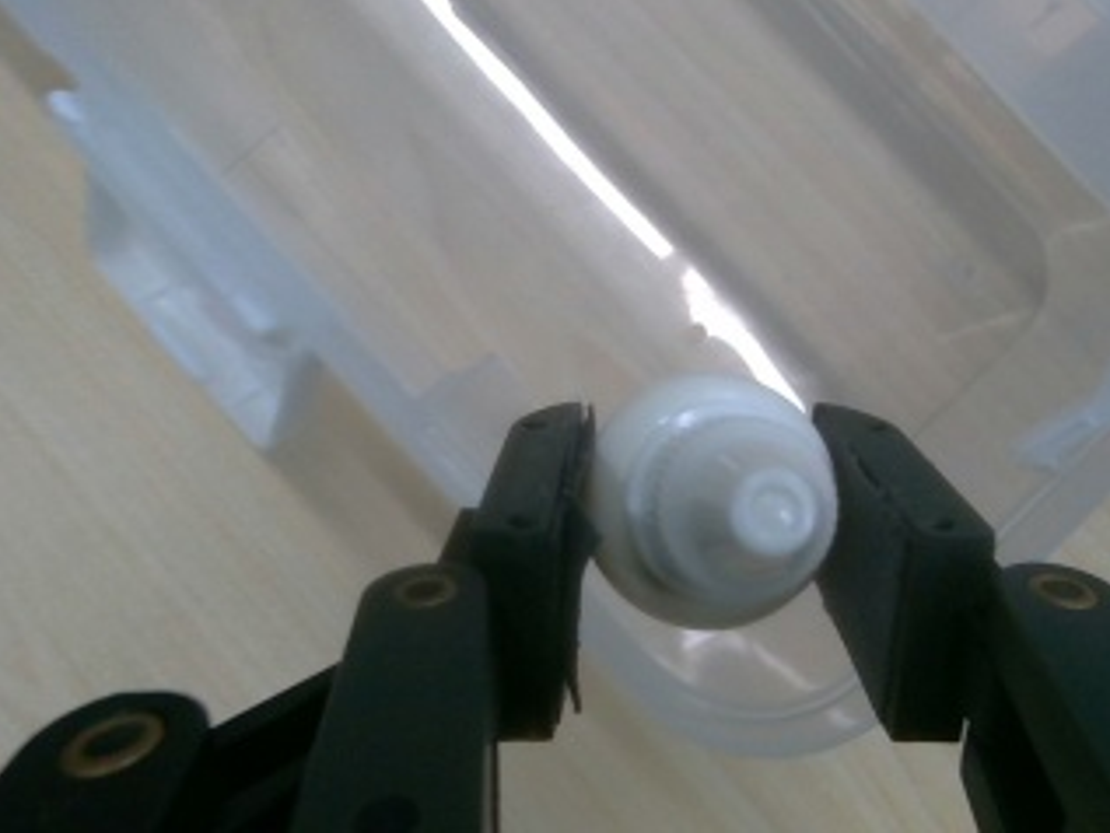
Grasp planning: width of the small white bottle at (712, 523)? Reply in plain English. Maybe 2.8 cm.
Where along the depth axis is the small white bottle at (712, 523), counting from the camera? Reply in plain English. Around 7.8 cm.
